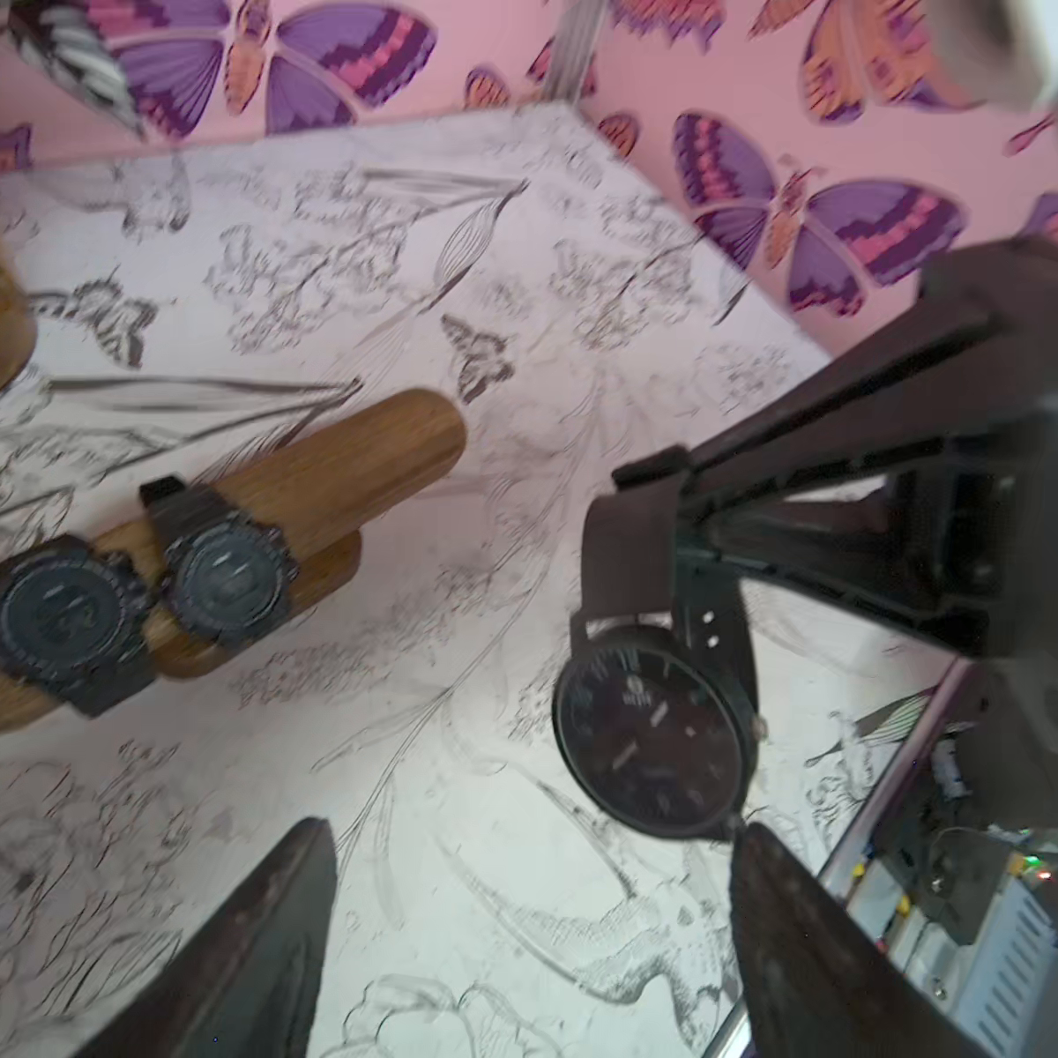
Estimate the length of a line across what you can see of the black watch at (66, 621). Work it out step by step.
Real span ~ 6.5 cm
Edges: (33, 548), (107, 708)
Span in the image = sqrt((107 - 33)**2 + (708 - 548)**2) = 176 px
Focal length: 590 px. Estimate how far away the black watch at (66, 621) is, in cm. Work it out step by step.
Distance = focal length * real span / span in the image = 590 * 6.5 / 176 = 21.8 cm
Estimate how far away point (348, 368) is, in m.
0.448
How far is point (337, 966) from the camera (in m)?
0.274
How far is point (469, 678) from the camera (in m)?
0.358
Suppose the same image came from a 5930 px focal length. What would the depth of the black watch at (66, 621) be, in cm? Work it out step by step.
Distance = focal length * real span / span in the image = 5930 * 6.5 / 176 = 219.0 cm
